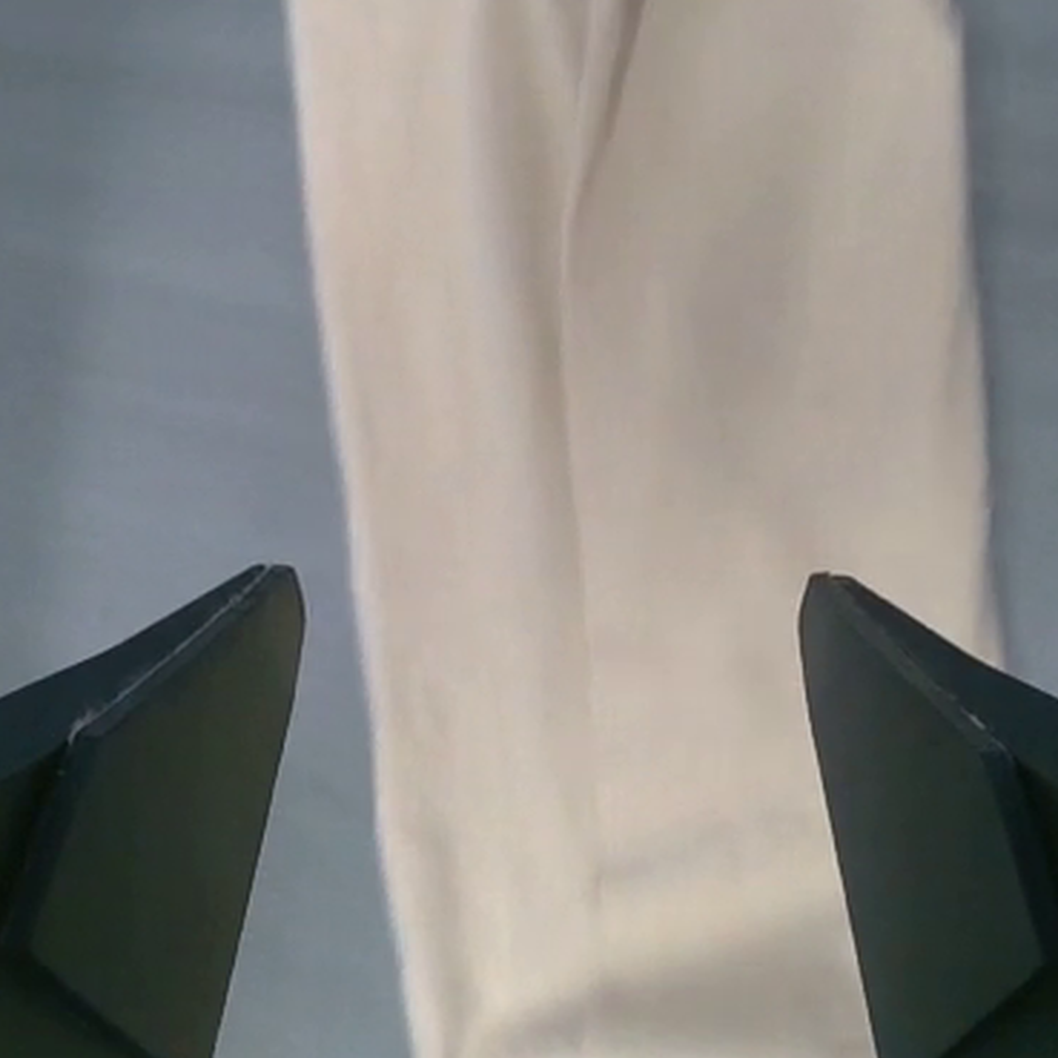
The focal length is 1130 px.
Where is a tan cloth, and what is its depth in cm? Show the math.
Pixel: (626, 38)
Edge pixels: (346, 467), (982, 450)
Span in pixels = sqrt((982 - 346)**2 + (467 - 450)**2) = 636 px
True span ~ 19.1 cm
Distance = focal length * true span / span in pixels = 1130 * 19.1 / 636 = 33.9 cm
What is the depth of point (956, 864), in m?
0.092
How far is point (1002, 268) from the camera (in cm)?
28.6
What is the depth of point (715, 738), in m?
0.323
